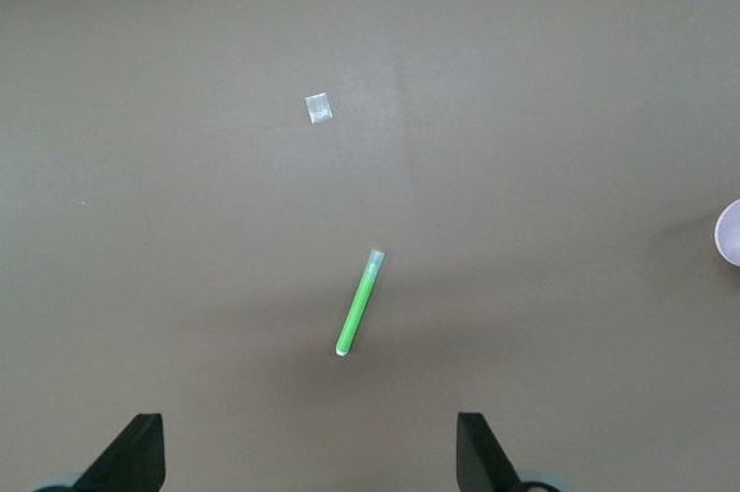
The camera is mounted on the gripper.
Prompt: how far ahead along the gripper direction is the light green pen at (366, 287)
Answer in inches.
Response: 15.6

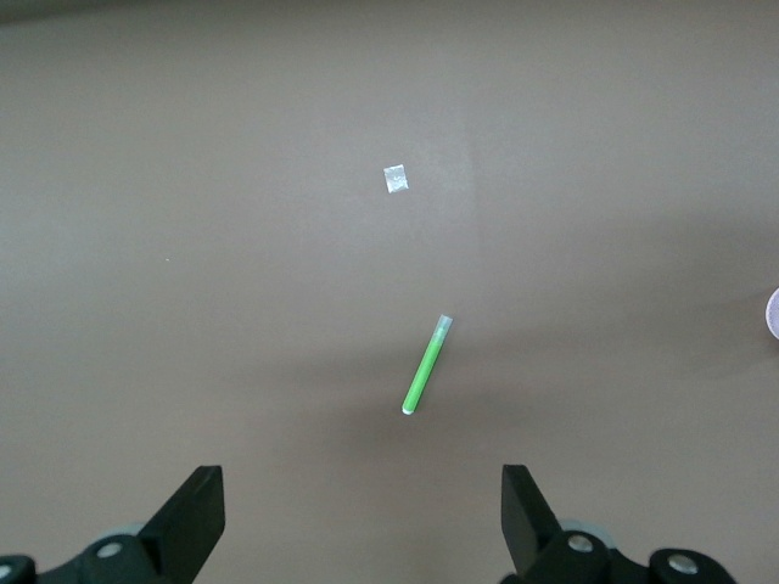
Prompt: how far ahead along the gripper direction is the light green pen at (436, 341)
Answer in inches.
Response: 15.6

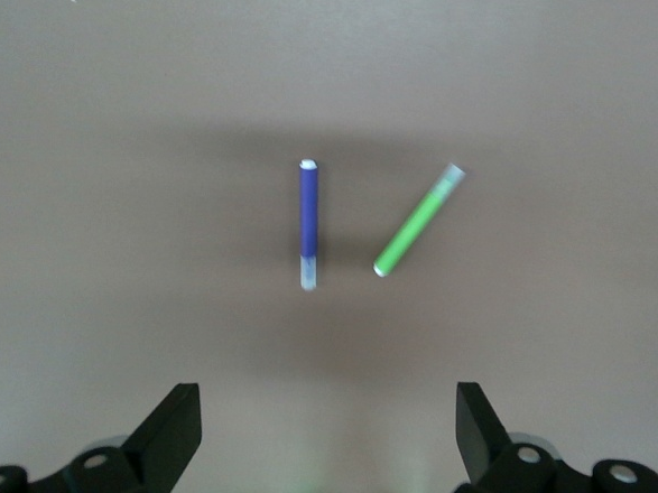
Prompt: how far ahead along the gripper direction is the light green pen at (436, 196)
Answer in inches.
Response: 9.2

